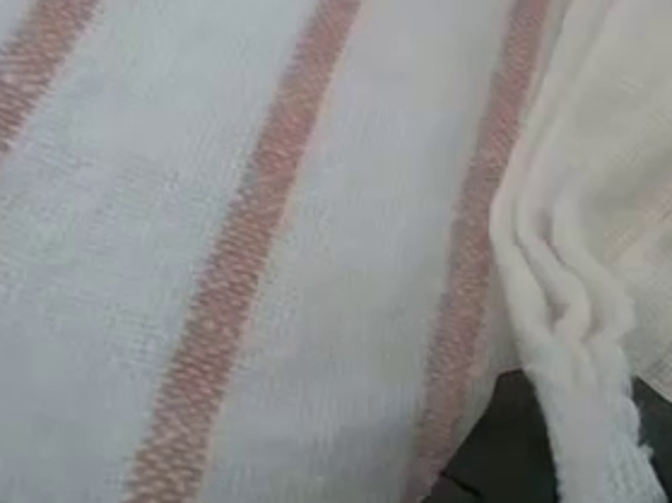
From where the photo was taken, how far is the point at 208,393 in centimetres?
10.1

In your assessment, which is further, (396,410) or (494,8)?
(494,8)

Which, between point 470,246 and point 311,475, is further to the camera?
point 470,246

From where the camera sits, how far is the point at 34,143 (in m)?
0.107

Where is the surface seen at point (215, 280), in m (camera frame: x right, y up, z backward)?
(-0.015, -0.004, -0.107)

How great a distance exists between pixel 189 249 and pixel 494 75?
65 millimetres

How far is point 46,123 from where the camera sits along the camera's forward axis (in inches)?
4.28

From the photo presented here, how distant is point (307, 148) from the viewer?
11.9 cm

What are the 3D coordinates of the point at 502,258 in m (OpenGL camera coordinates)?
(0.026, -0.001, -0.122)

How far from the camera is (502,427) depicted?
84mm

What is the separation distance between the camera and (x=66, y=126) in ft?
0.359

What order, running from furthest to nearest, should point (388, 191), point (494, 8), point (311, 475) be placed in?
point (494, 8), point (388, 191), point (311, 475)

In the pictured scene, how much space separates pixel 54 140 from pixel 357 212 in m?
0.040

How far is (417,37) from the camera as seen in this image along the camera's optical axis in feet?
0.445

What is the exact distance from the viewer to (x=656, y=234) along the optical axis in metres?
0.137

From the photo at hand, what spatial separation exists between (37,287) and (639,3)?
4.80 inches

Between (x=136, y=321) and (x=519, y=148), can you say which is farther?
(x=519, y=148)

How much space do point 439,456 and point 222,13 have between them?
0.240 ft

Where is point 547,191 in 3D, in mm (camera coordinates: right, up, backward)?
(36, 10, -130)

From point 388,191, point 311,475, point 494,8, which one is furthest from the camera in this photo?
point 494,8

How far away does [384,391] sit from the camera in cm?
10.8
